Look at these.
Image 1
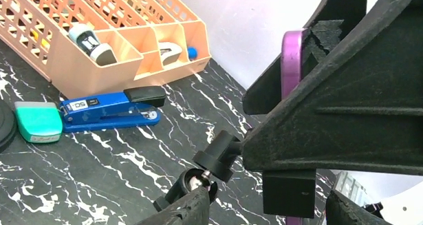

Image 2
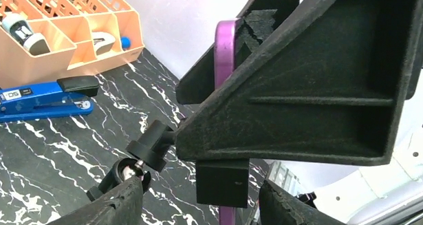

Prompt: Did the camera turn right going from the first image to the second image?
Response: Yes.

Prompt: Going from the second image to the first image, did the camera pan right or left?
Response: Left.

